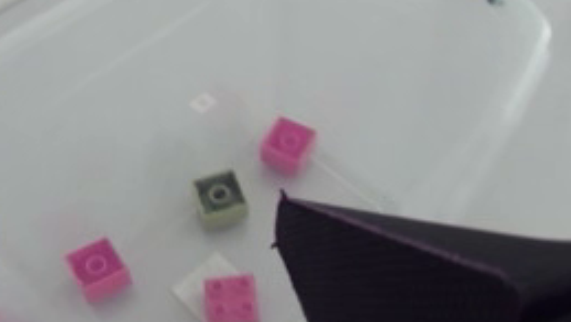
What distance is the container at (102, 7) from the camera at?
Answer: 22.3 centimeters
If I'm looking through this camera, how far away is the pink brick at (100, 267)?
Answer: 29.3 centimeters
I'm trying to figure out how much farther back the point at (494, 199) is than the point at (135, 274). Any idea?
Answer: 5.2 centimeters
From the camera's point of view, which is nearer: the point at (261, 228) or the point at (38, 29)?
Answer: The point at (38, 29)
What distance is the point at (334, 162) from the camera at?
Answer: 38.3 centimeters
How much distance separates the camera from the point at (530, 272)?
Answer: 5.5 centimeters
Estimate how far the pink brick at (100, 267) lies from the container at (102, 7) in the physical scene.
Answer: 16.2 centimeters
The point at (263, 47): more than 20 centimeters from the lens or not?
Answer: Yes
